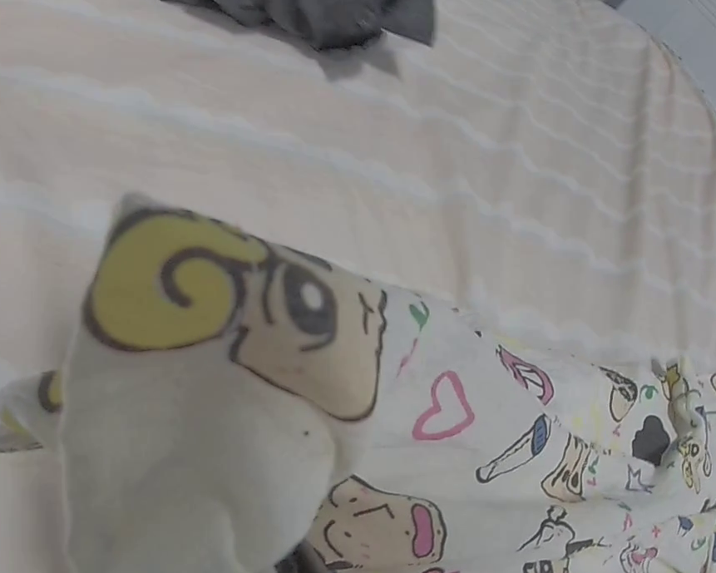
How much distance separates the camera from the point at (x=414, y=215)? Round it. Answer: approximately 26 cm
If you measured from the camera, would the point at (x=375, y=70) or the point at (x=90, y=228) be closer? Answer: the point at (x=90, y=228)
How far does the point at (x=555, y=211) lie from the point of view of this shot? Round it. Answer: approximately 35 cm
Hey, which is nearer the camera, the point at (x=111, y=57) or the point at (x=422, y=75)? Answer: the point at (x=111, y=57)
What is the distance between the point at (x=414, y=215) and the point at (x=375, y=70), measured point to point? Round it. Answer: approximately 14 cm
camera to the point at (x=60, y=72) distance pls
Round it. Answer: approximately 17 cm
